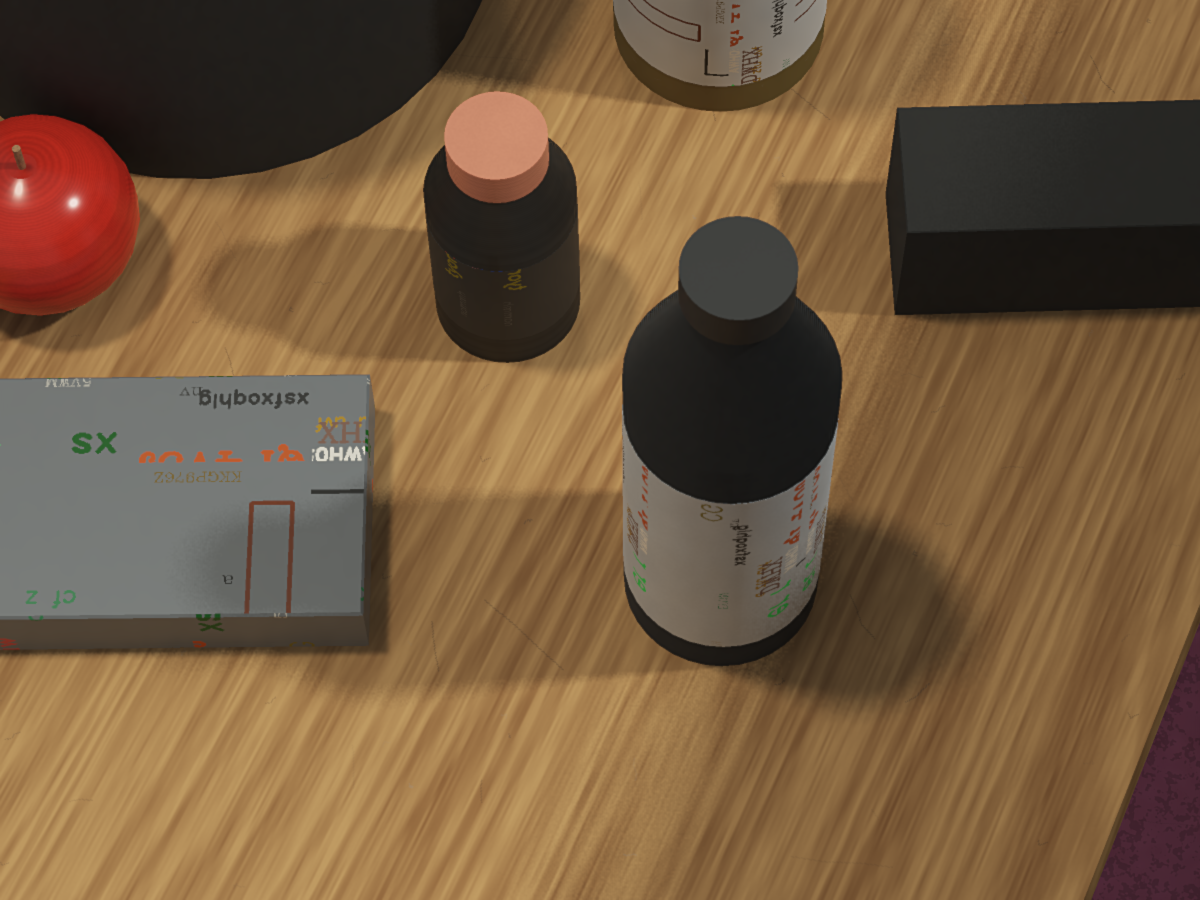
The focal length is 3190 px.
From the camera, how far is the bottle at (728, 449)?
Roughly 0.831 m

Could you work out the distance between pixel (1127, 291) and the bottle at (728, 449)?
Roughly 0.216 m

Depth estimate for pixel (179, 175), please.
Roughly 1.029 m

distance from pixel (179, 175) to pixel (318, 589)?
Roughly 0.166 m

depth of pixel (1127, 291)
Roughly 0.996 m

